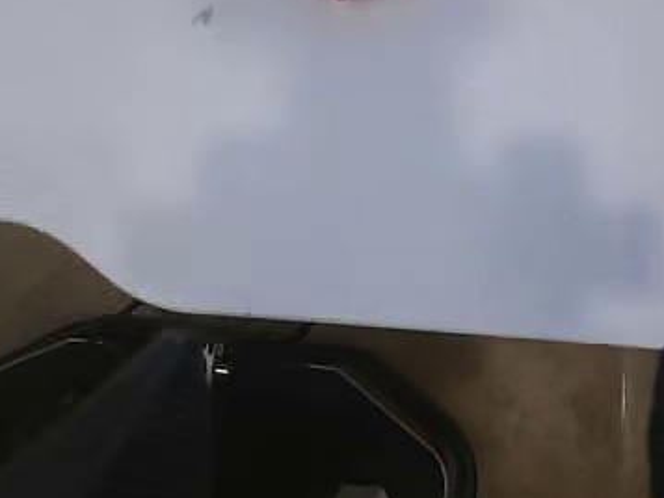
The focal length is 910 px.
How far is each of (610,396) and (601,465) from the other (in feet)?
0.230

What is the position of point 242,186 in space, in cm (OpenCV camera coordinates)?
(-2.8, -2.0, 29.7)

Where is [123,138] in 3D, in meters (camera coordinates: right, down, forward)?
(-0.067, -0.036, 0.305)

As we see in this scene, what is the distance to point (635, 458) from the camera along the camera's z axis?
3.076 feet

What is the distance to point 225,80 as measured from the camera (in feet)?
0.984

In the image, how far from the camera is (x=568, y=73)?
0.280 meters

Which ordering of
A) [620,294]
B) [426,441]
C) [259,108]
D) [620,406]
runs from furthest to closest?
[620,406], [426,441], [259,108], [620,294]

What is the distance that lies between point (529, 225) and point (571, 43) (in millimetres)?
60

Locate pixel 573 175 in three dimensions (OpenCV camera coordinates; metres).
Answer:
(0.075, -0.023, 0.278)

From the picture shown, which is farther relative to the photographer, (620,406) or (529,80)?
(620,406)

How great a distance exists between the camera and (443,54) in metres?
0.287

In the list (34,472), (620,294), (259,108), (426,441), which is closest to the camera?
(34,472)

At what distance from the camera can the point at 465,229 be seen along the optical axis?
0.929ft

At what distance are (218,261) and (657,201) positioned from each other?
139 millimetres

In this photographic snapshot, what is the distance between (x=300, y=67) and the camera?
29.6 cm

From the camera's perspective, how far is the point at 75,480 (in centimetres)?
8.7

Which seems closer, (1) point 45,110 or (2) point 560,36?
(2) point 560,36

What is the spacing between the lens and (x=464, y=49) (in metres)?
0.286

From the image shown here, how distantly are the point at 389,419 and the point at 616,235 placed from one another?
21.77 inches

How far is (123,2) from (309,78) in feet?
0.225

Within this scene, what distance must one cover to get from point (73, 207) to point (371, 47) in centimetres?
10.9

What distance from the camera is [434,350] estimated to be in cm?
97.2

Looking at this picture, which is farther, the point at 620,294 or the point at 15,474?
the point at 620,294
